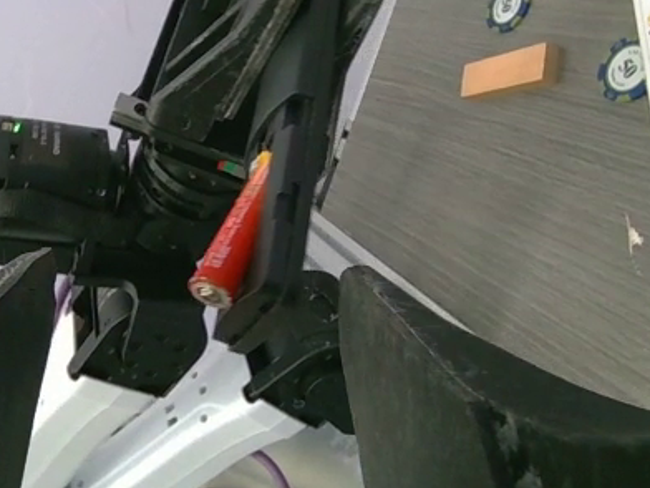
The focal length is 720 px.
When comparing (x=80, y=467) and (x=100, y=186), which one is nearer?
(x=100, y=186)

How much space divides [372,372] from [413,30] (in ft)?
1.791

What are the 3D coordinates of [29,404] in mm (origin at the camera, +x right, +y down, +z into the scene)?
(-54, 30, 127)

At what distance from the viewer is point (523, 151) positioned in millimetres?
497

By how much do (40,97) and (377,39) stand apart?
1.064 feet

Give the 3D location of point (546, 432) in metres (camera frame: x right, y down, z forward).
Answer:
(0.019, 0.017, 0.069)

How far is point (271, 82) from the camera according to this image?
201mm

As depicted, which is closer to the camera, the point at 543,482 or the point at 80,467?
the point at 543,482

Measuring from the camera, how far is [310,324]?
429 millimetres

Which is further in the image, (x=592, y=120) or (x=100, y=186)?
(x=592, y=120)

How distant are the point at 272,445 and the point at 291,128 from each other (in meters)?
0.560

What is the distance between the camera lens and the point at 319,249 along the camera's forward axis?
27.12 inches

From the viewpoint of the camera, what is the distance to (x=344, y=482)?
59.3cm

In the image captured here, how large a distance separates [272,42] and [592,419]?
0.152m

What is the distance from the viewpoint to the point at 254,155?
19.2 centimetres

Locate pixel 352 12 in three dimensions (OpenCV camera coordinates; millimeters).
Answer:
(7, -63, 196)

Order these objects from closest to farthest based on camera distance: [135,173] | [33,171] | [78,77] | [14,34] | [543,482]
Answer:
[543,482] < [33,171] < [135,173] < [14,34] < [78,77]

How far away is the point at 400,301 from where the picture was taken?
0.121 metres

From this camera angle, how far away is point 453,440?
8.8 centimetres

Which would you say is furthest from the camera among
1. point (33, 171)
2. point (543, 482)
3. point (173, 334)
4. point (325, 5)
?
point (173, 334)

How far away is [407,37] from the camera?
63.2cm

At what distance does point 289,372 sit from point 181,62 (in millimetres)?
228

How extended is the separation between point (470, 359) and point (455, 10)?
53.0 cm
